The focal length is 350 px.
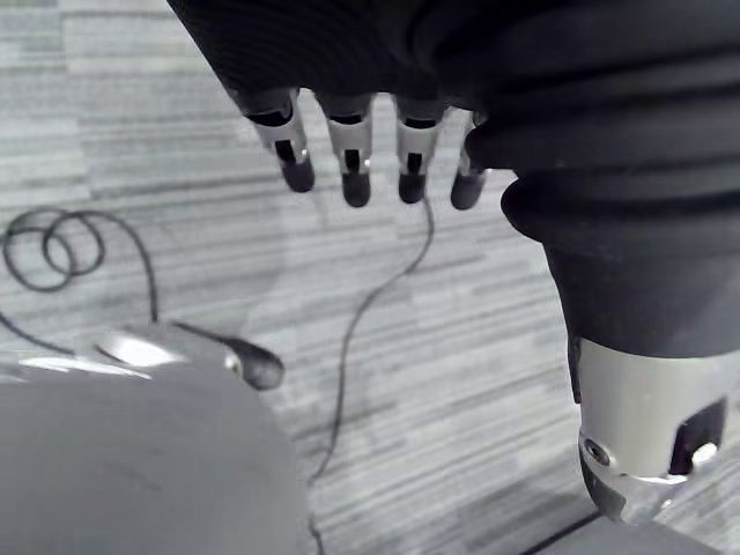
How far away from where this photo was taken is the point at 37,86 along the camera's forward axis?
0.517m

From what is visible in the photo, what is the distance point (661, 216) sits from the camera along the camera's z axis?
0.053 m

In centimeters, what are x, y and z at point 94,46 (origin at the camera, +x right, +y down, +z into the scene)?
(-45.0, -38.0, 54.8)

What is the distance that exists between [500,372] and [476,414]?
97 millimetres

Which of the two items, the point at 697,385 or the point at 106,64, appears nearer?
the point at 697,385

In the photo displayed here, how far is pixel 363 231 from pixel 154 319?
1.210ft

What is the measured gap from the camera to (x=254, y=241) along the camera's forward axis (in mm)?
592

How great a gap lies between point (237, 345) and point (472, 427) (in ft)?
1.513

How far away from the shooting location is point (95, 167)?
0.531 m

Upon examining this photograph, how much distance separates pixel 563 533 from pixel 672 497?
2.617 ft

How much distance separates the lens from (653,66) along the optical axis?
44 mm

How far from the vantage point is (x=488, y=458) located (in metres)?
0.682

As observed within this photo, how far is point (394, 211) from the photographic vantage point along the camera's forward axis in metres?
0.681

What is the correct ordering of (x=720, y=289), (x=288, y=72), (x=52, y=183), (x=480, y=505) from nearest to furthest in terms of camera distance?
(x=720, y=289)
(x=288, y=72)
(x=52, y=183)
(x=480, y=505)

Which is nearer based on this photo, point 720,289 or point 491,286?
point 720,289

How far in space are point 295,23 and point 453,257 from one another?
66.0 cm

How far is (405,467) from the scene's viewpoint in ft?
2.065

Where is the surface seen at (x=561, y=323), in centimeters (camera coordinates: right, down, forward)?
(40.4, 7.9, 77.6)

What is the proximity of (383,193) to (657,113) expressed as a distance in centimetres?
65.1

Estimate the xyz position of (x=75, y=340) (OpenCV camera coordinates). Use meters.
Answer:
(-0.432, 0.075, 0.499)

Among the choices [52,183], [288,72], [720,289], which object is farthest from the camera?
[52,183]

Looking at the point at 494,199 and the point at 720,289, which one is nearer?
the point at 720,289

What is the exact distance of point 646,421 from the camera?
8.9 centimetres
